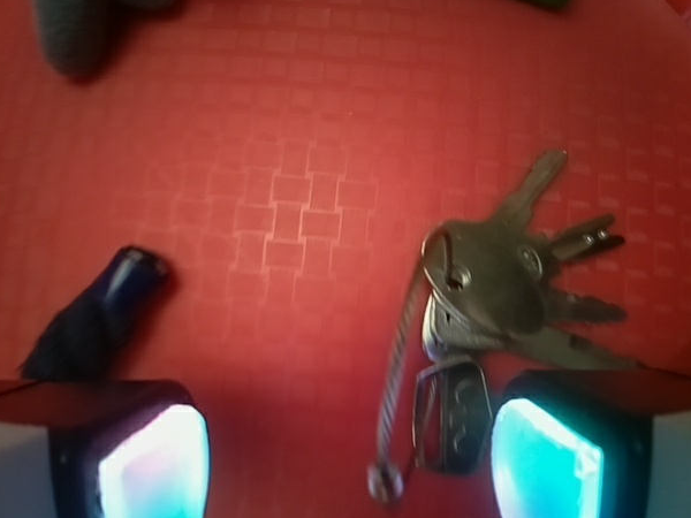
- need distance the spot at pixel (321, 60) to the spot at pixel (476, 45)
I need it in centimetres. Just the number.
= 4.3
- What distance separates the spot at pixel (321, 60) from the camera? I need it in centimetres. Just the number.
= 10.3
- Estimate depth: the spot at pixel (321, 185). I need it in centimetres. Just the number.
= 9.9
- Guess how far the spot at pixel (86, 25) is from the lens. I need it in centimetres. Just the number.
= 9.2
